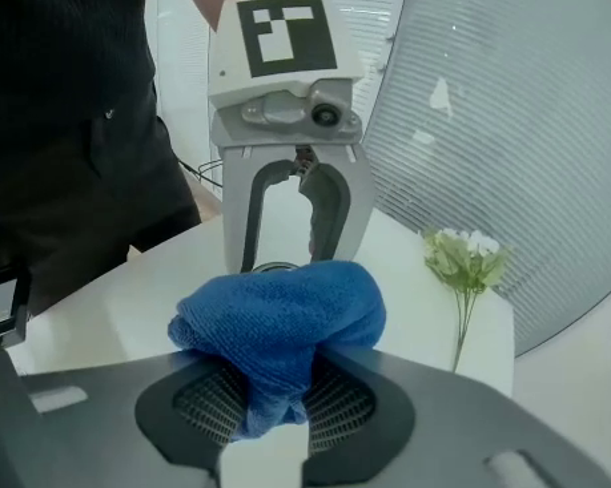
Q: Nearer to camera: the bunched blue cloth located at (281,318), or the point at (459,237)?
A: The bunched blue cloth located at (281,318) is the nearer one.
Q: Can you tell how far the point at (443,247) is from the camera?
A: The depth is 330 mm.
Q: In terms of distance from the camera, by what margin does the point at (125,269) exceed the point at (297,282)?
A: Roughly 138 mm farther from the camera.
Q: Which has more distance from the camera: the point at (385,350) or the point at (344,208)?
A: I think the point at (385,350).
